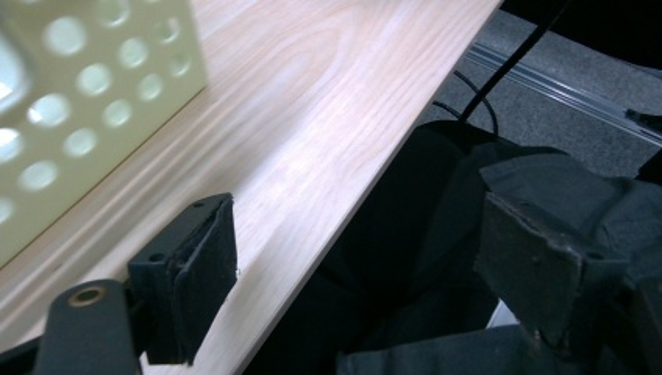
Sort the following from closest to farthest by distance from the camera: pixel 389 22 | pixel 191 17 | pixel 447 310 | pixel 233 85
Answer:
pixel 191 17 < pixel 233 85 < pixel 389 22 < pixel 447 310

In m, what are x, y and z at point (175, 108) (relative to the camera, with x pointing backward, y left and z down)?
(-0.143, 0.066, -0.034)

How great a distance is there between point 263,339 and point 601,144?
135.3 centimetres

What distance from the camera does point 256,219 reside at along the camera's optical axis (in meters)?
0.127

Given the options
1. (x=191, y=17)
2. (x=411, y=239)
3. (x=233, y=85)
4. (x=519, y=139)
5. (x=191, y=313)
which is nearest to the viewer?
(x=191, y=313)

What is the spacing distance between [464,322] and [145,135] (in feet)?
0.662

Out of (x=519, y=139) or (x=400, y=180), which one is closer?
(x=400, y=180)

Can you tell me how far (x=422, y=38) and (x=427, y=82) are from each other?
0.033m

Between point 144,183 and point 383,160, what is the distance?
96 millimetres

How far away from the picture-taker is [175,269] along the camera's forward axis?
0.065 metres

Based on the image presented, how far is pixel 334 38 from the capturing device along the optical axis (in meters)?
0.179

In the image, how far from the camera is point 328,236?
12.6 cm

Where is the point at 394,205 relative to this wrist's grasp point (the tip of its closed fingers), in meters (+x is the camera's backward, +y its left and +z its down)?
(-0.145, -0.038, 0.006)

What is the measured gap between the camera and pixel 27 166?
98 mm

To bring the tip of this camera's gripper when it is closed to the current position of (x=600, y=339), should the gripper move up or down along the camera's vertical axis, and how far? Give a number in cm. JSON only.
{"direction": "down", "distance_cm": 2.1}

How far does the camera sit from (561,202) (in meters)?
0.245

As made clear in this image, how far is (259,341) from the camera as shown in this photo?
0.365 feet

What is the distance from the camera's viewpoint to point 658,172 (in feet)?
1.079

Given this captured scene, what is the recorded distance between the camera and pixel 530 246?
0.074 metres

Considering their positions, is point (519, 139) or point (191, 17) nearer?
point (191, 17)

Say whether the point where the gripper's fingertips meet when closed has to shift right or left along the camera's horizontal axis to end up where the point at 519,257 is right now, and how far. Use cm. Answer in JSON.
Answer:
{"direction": "right", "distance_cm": 3.4}

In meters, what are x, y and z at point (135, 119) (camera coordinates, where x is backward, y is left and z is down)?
(-0.125, 0.073, -0.025)

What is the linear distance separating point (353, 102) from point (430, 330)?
0.486ft

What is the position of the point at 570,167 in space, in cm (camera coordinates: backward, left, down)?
(-26.0, -18.5, -1.5)

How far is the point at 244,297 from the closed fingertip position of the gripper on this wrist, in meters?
0.049

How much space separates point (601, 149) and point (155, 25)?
135.5 centimetres

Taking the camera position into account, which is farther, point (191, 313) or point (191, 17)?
point (191, 17)
